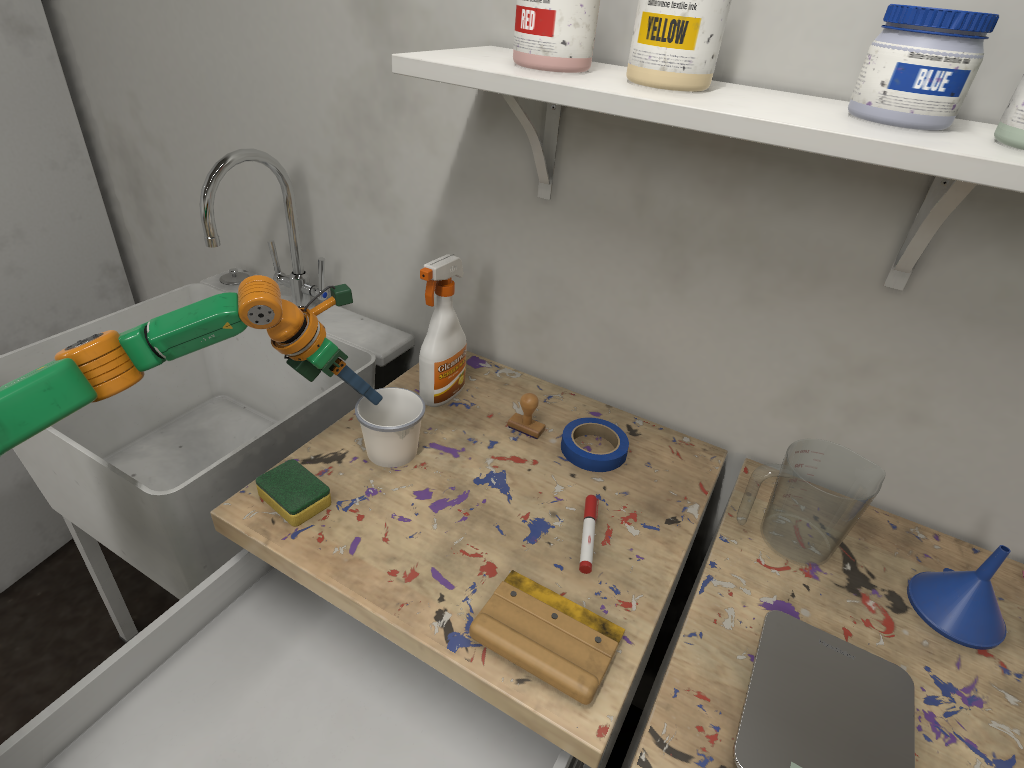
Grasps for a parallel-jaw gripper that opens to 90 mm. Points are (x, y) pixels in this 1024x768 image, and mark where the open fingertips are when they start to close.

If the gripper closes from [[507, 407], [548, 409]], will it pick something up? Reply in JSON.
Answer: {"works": true}

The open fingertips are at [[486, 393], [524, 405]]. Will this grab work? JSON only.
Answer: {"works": false, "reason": "finger_hits_object"}

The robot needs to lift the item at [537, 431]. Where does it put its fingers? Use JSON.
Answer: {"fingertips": [[511, 404], [543, 419]]}

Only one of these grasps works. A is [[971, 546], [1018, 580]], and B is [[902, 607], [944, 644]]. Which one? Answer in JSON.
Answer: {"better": "A", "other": "misses"}

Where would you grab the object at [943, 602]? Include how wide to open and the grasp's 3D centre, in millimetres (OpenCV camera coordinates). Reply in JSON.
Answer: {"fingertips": [[967, 539], [997, 593]], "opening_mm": 85, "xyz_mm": [589, 228, 748]}

